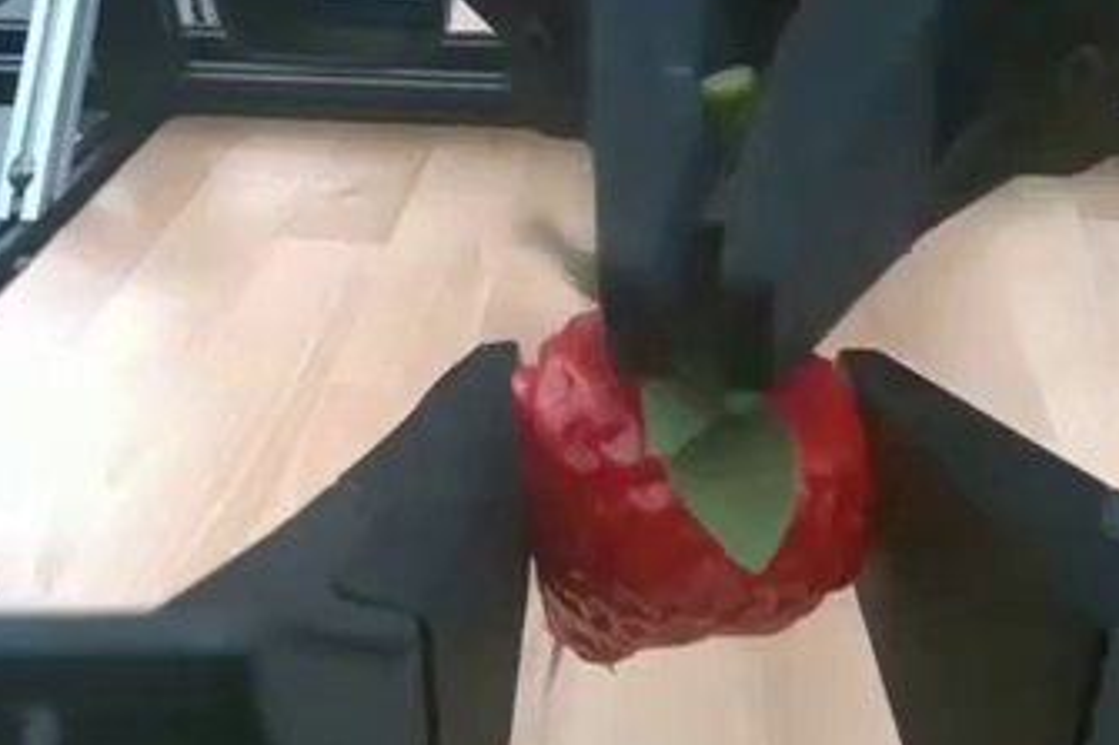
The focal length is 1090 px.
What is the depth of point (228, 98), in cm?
55.2
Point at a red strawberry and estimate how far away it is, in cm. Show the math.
Pixel: (649, 552)
Edges: (532, 498), (866, 447)
Size in pixels = sqrt((866 - 532)^2 + (498 - 447)^2) = 338 px
Real size ≈ 2.7 cm
Depth = focal length * real size / size in pixels = 1090 * 2.7 / 338 = 8.7 cm
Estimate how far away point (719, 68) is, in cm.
9.4
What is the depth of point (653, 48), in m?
0.094
